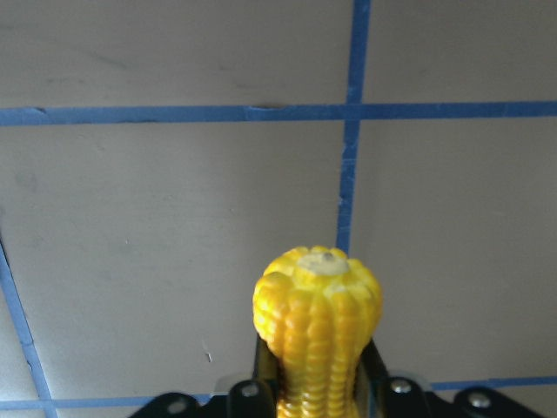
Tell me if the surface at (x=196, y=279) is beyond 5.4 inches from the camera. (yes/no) Yes
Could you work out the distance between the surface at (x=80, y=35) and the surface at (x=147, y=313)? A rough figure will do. 8 inches
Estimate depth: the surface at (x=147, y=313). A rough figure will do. 12 inches
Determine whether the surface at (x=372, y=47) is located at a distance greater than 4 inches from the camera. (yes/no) Yes
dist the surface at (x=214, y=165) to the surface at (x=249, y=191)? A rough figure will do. 1 inch
